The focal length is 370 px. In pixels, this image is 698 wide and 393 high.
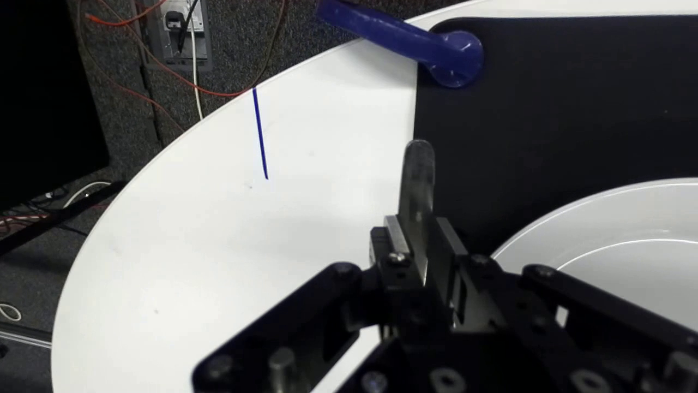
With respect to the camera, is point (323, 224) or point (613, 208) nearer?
point (613, 208)

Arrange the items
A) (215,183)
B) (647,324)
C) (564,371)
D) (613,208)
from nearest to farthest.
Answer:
(564,371) → (647,324) → (613,208) → (215,183)

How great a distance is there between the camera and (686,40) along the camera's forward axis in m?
0.190

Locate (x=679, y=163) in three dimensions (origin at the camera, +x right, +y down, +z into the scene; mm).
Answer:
(192, -19, 213)

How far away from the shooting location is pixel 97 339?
39.4 cm

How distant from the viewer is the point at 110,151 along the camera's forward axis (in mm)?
1185

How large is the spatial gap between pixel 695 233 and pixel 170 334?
0.419 m

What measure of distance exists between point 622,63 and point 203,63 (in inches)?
39.90

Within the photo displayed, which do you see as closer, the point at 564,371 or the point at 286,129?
the point at 564,371

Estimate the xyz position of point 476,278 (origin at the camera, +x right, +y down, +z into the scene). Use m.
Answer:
(0.041, 0.025, 0.115)

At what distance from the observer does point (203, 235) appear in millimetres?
307

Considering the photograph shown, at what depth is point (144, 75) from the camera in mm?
1060

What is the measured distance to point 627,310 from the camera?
10.2 centimetres

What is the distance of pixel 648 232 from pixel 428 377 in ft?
0.735

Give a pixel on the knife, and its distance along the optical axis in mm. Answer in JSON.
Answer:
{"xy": [419, 174], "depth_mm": 162}

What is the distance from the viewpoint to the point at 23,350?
168.4 cm

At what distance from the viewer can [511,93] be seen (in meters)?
0.215

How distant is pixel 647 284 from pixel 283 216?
9.76 inches
